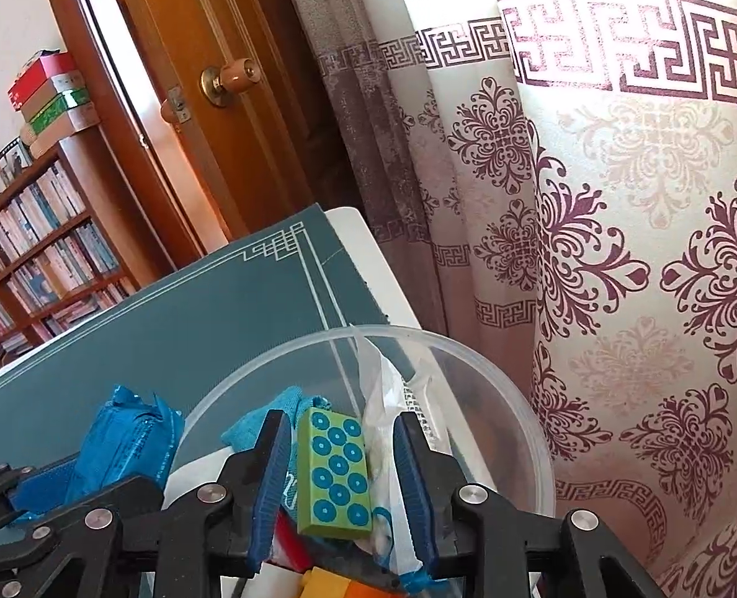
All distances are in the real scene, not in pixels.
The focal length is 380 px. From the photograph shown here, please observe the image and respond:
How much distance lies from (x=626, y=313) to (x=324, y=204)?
0.693m

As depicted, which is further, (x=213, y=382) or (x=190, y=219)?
(x=190, y=219)

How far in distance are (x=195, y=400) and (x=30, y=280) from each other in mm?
1536

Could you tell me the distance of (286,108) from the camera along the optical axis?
67.3 cm

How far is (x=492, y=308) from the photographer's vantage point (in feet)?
1.848

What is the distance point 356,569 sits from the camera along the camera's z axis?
0.467ft

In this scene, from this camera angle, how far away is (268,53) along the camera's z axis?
2.013 ft

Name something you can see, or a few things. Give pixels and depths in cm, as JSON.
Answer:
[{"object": "cream curtain", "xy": [649, 274], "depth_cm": 16.1}, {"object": "green block", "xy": [337, 478], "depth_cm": 14.9}, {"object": "wooden door", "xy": [190, 106], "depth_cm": 44.3}, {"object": "wooden bookcase", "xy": [28, 268], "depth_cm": 110.6}, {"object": "brass-and-tan round knob", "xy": [230, 79], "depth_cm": 45.5}]

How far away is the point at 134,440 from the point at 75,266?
57.93 inches

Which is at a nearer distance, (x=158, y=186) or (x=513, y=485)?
(x=513, y=485)

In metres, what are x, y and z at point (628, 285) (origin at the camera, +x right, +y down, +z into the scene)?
(0.141, -0.009, 0.171)

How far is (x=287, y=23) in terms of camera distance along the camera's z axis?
2.219 ft

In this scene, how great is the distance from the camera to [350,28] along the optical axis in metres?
0.583

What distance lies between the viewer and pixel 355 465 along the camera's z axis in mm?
158

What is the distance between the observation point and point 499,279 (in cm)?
52.2

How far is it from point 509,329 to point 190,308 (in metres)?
0.459

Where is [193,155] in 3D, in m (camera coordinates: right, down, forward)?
(-0.251, -0.214, 0.486)

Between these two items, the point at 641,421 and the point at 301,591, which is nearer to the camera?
the point at 301,591
